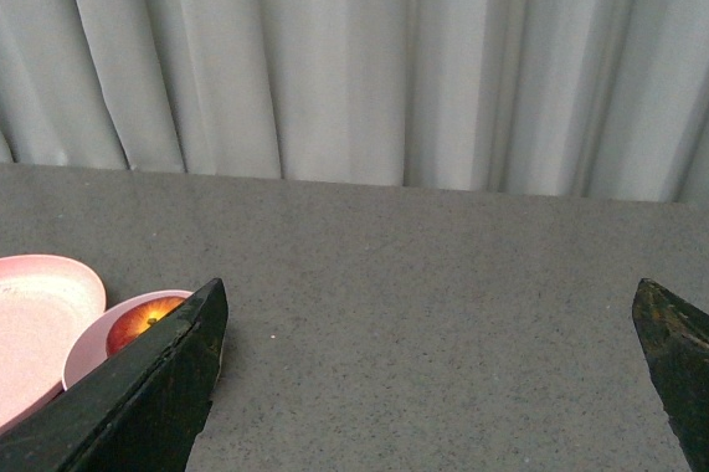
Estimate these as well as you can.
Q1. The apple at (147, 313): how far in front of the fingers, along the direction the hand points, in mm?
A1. About 225mm

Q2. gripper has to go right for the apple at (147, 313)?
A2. No

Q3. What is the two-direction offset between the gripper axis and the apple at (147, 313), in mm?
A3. Left 205mm, down 235mm

